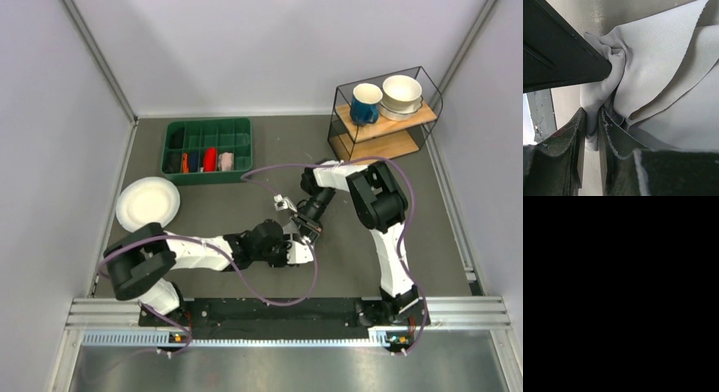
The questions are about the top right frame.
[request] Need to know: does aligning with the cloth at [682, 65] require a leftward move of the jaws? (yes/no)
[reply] No.
